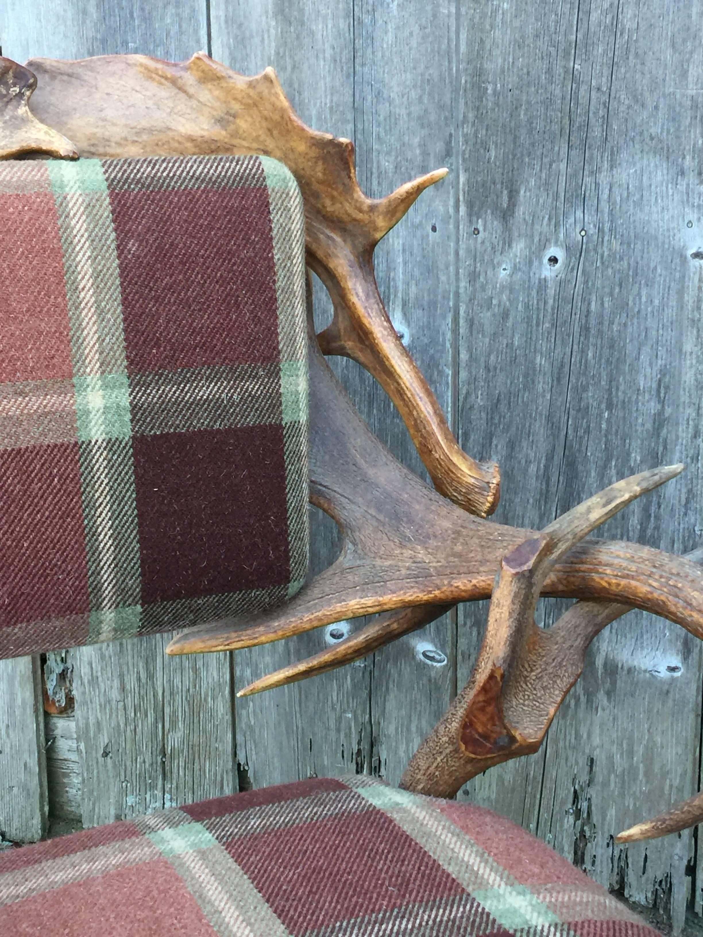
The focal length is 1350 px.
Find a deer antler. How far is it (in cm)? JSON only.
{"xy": [322, 180], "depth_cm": 90.6}
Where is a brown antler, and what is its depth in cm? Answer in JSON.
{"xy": [522, 654], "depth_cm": 84.4}
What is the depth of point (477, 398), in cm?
108.7
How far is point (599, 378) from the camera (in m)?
1.057
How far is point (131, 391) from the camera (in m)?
0.842
